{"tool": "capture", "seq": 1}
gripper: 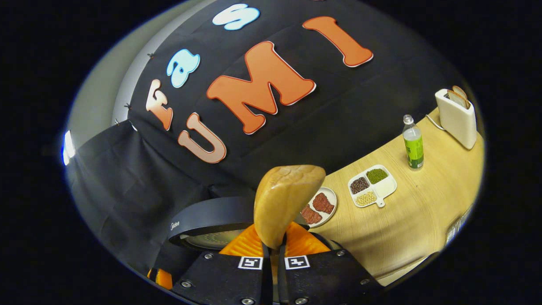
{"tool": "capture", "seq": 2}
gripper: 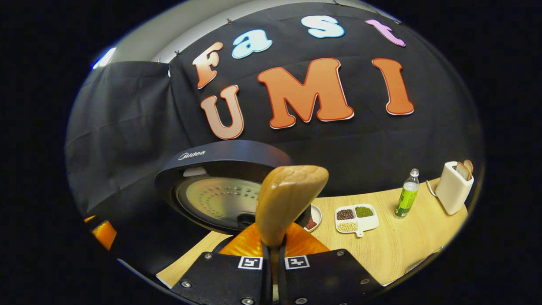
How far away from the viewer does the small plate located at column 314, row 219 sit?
455 mm
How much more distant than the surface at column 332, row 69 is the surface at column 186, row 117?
362 mm
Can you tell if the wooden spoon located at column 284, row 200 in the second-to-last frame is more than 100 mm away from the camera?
No
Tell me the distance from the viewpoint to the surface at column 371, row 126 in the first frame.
501 mm
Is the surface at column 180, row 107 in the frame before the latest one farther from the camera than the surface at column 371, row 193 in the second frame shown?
Yes
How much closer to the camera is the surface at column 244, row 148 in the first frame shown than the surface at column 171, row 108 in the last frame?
120 mm
